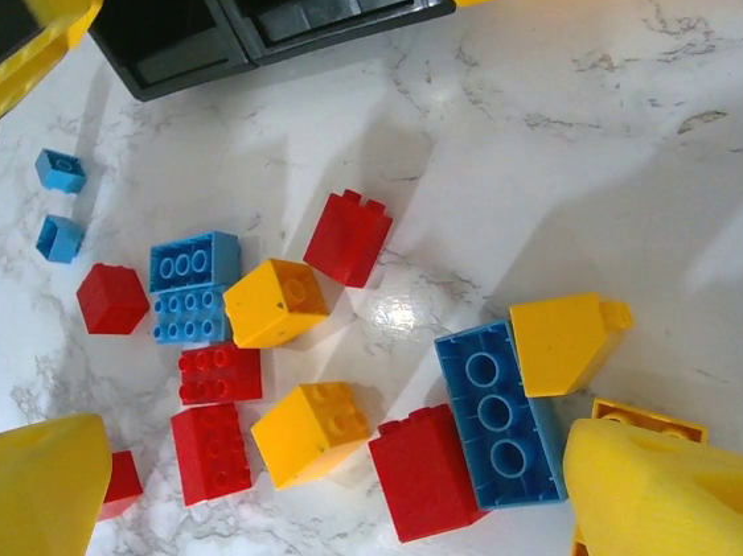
To make the blue brick at <509, 431>'s bounding box enclose the long blue lego at <189, 314> as well, do you extend it on the right or left side?
Answer: Left
Which way, right or left, should the long blue lego at <189, 314> be pushed, as seen from the camera, to bring it to the middle of the picture?
Answer: Right
If a tool sits on the left side of the blue brick at <509, 431> in the camera's view and pushes it sideways, will the blue brick at <509, 431> move away from the gripper?
Answer: Yes
